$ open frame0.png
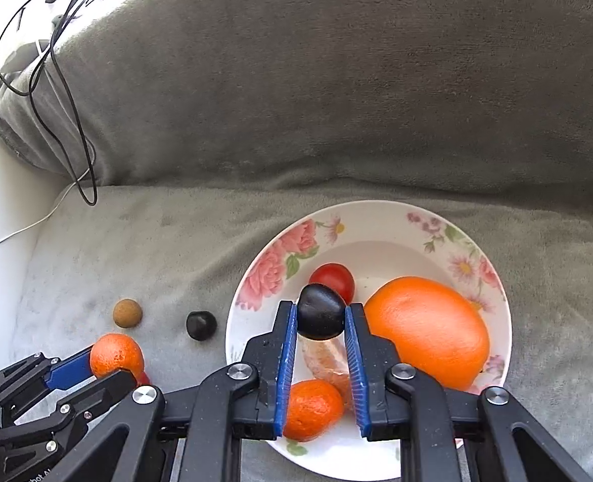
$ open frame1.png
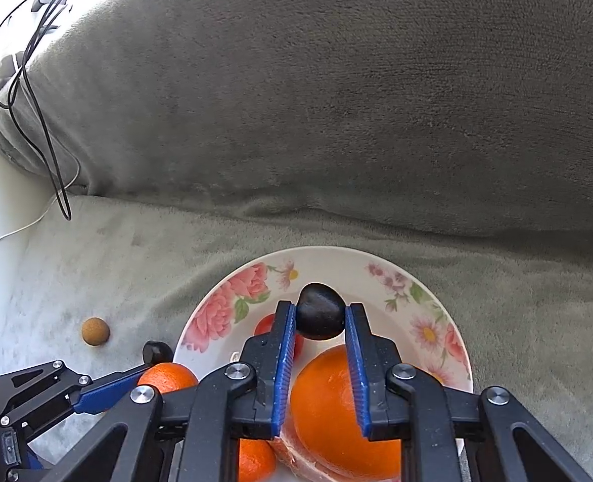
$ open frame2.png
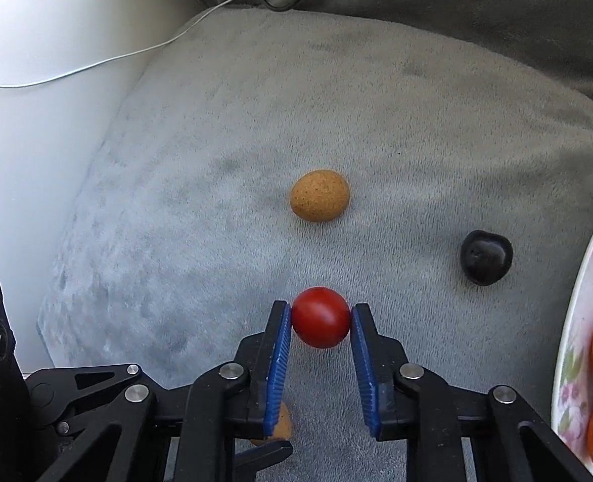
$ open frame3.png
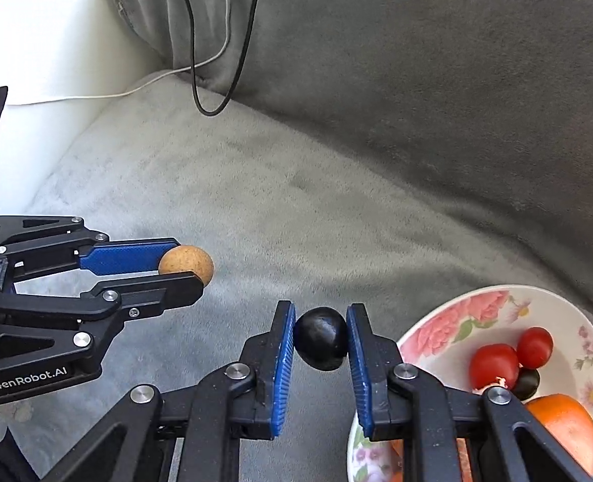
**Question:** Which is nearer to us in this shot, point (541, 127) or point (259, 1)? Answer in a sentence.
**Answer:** Weighing point (541, 127) against point (259, 1) for camera distance, the nearer is point (541, 127).

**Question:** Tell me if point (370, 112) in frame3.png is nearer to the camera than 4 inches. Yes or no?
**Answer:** no

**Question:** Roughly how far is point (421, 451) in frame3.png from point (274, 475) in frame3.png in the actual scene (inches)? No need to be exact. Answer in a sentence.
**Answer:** The distance of point (421, 451) in frame3.png from point (274, 475) in frame3.png is about 6 inches.

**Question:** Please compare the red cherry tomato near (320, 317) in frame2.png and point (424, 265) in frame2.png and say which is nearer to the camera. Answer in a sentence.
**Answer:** The nearer to the camera, of the red cherry tomato near (320, 317) in frame2.png and point (424, 265) in frame2.png, is the red cherry tomato near (320, 317) in frame2.png.

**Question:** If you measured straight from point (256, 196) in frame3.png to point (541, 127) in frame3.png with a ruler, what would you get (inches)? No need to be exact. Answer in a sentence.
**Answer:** The direct distance between point (256, 196) in frame3.png and point (541, 127) in frame3.png works out to 8 inches.

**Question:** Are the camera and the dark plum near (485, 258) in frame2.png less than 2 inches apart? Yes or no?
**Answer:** no

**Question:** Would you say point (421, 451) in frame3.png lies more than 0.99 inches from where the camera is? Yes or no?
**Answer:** yes

